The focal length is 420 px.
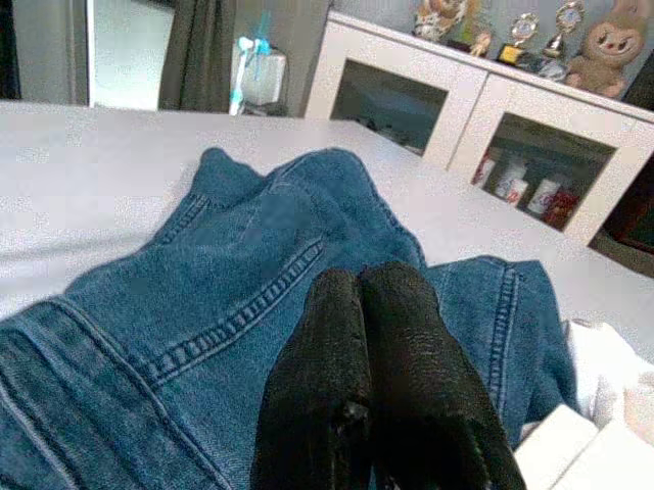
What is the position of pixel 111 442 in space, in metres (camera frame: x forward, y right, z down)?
(0.127, -0.066, 0.062)

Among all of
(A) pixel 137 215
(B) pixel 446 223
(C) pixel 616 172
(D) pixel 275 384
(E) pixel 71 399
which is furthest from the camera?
(C) pixel 616 172

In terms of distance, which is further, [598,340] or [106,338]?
[598,340]

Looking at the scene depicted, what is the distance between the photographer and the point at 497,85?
0.90 meters

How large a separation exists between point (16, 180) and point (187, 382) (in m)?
0.29

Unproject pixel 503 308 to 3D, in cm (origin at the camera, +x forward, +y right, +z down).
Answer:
(24.6, 10.5, 4.0)

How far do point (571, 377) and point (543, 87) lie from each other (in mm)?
818

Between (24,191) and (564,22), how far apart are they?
127.5 centimetres

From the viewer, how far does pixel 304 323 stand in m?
0.08

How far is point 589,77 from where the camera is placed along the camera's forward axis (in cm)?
108.8

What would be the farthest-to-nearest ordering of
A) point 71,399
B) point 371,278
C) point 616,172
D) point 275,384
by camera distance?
point 616,172, point 71,399, point 371,278, point 275,384

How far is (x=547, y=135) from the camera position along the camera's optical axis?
0.93 m

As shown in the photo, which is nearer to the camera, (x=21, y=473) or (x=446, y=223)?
(x=21, y=473)

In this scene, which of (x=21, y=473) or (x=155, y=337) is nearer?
(x=21, y=473)

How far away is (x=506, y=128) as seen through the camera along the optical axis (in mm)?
947

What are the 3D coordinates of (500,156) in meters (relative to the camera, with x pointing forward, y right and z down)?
(1.021, 0.431, -0.212)

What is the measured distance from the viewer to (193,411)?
0.15m

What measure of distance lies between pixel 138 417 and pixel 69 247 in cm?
19.2

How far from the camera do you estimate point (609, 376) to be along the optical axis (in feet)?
0.87

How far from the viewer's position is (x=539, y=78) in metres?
0.88

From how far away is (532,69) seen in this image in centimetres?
90.5

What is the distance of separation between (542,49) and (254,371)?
4.194 feet

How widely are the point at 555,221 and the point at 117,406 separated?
109.6 cm
